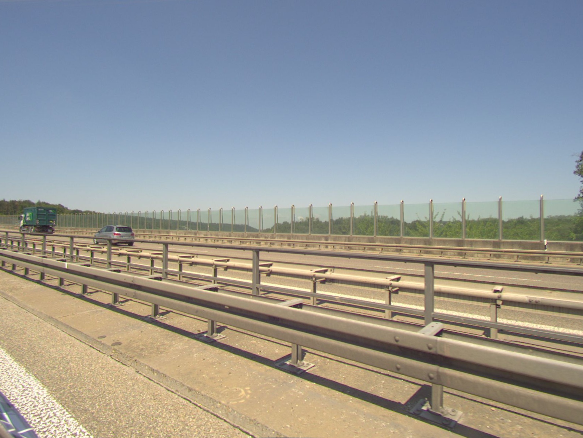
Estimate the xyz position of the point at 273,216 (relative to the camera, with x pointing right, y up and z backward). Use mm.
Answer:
(-1622, 233, -32968)

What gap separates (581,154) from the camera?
37.7 metres

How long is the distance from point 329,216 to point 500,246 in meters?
12.2

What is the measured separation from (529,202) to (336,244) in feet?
39.9

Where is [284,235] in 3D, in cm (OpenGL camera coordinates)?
(-65, -147, -3231)

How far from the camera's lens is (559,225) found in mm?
19733

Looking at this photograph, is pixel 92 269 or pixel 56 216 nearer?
pixel 92 269

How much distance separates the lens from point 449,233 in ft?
93.3

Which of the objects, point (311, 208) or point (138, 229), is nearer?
point (138, 229)

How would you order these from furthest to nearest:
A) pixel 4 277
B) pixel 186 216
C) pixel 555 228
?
pixel 186 216 > pixel 555 228 > pixel 4 277

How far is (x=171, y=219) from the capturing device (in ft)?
148

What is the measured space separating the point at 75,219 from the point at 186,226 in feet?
119

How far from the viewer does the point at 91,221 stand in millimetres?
60256

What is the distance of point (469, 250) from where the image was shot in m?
21.3

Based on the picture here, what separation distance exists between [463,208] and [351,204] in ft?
26.4

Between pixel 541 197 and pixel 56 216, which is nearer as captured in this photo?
pixel 541 197

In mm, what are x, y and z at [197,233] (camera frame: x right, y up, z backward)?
(-10664, -1525, -40970)

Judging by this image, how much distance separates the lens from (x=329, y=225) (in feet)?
95.9

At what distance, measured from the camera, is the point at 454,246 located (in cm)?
2288

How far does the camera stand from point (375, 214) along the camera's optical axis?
26.7 metres

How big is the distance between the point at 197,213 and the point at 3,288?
1314 inches

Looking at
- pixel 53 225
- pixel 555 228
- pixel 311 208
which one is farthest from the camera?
pixel 53 225

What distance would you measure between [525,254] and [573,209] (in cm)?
325
